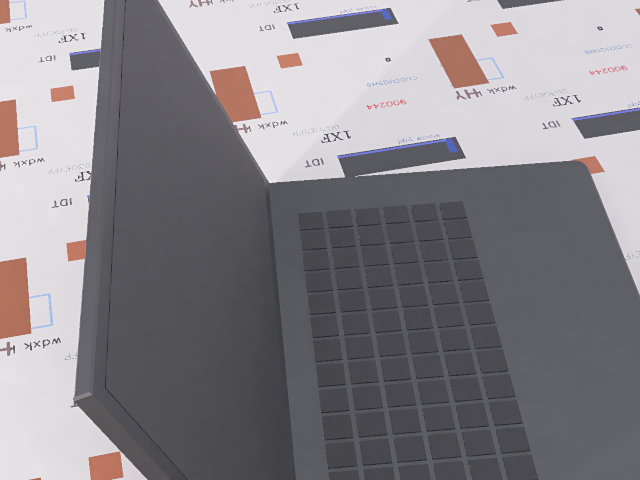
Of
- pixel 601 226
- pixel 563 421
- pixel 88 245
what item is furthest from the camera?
pixel 601 226

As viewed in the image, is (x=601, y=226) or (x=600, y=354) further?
(x=601, y=226)

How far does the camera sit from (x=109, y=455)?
660mm

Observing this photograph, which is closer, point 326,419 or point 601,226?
point 326,419

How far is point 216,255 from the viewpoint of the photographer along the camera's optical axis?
63.5cm

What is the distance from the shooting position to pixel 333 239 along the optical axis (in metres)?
0.765

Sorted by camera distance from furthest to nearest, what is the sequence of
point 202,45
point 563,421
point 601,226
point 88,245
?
point 202,45 > point 601,226 > point 563,421 > point 88,245

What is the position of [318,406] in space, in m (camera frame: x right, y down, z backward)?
(-0.001, 0.094, -0.667)

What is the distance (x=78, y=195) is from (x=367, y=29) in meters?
0.290

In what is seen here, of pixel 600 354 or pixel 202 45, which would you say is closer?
pixel 600 354

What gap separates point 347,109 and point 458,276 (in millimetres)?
203

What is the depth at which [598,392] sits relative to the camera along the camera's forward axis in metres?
0.671

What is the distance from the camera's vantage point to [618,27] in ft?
3.154

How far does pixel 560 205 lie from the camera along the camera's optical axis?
2.582ft

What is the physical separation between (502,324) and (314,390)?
0.406 ft

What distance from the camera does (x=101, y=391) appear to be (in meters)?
0.440

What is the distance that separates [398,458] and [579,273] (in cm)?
18.5

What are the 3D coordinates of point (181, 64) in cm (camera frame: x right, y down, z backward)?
(-8.3, -10.5, -70.3)

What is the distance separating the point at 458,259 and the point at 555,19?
313 mm

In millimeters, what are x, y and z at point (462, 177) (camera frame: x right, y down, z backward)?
(98, -43, -810)

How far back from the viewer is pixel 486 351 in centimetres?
69.3

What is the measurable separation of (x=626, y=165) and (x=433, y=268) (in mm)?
185

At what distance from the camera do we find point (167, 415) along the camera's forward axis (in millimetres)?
492
